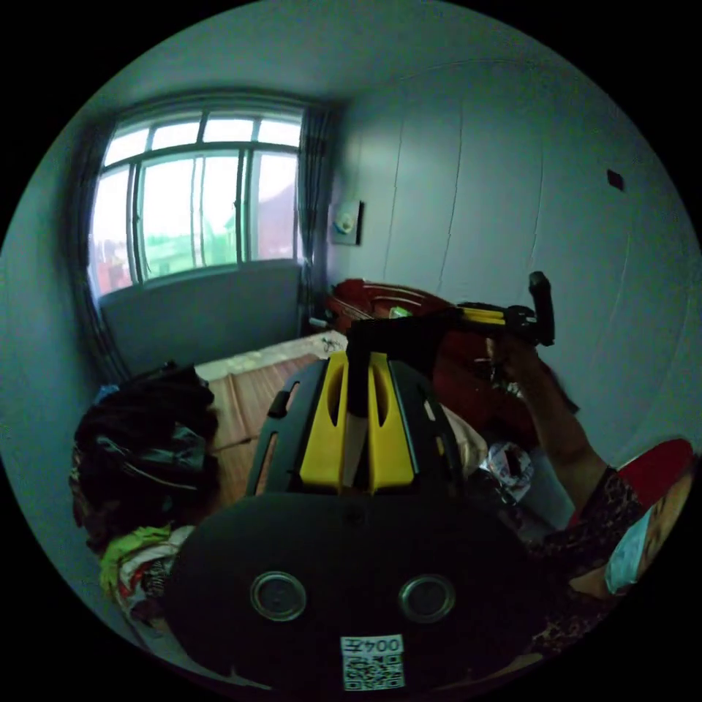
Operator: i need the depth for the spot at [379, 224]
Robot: 207 centimetres
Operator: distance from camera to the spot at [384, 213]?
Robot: 197 centimetres
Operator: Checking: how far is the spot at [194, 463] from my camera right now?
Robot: 84 centimetres
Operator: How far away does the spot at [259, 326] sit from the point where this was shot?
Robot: 289 centimetres
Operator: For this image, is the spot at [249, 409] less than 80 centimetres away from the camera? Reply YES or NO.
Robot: NO
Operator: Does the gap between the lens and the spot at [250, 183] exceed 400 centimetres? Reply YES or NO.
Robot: NO
